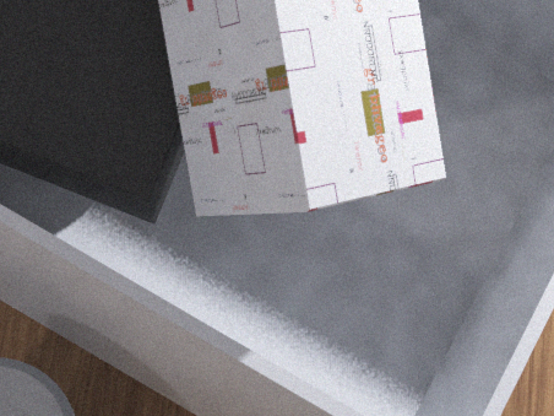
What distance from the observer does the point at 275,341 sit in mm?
603

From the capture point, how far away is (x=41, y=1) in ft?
1.58

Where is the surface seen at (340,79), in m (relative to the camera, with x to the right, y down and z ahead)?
(0.022, -0.044, 0.418)

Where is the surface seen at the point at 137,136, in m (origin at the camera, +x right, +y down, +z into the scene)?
(-0.055, -0.028, 0.478)

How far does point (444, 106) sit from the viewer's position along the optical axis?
2.139 ft

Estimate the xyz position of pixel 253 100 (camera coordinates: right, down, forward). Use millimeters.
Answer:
(-8, -38, 424)

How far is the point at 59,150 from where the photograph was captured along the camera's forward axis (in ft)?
1.56

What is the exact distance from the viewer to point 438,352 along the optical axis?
610mm

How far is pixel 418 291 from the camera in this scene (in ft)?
2.03

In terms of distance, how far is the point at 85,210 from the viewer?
2.009 feet

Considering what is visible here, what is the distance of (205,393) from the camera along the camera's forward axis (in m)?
0.52

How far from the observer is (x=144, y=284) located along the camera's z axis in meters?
0.60
